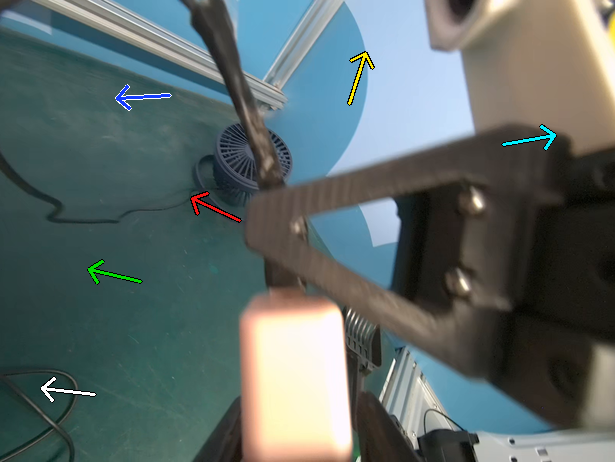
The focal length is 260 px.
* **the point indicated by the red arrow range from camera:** 39cm
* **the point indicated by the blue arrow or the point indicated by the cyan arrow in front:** The point indicated by the cyan arrow
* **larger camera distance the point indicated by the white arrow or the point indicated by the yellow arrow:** The point indicated by the yellow arrow
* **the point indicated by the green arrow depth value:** 25cm
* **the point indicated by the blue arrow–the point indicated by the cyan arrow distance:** 49cm
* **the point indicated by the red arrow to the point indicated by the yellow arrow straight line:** 44cm
